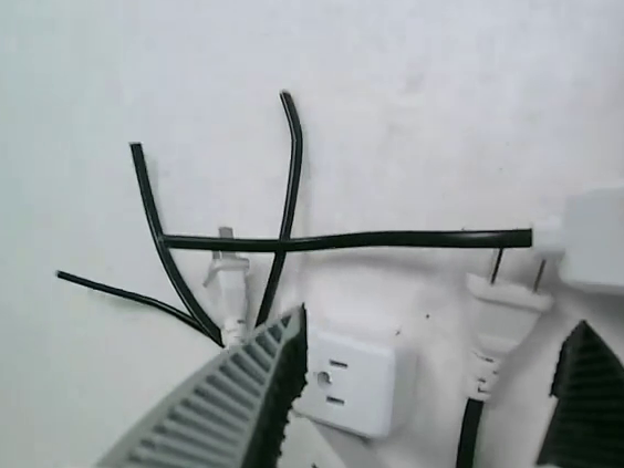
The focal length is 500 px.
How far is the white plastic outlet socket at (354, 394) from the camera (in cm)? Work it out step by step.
True size: about 3.1 cm
Opposite edges: (348, 431), (366, 335)
Apparent size = sqrt((366 - 348)^2 + (431 - 335)^2) = 98 px
Distance from the camera = focal length * true size / apparent size = 500 * 3.1 / 98 = 15.8 cm
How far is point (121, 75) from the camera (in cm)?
20.1
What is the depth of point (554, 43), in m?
0.14
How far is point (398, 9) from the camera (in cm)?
15.3
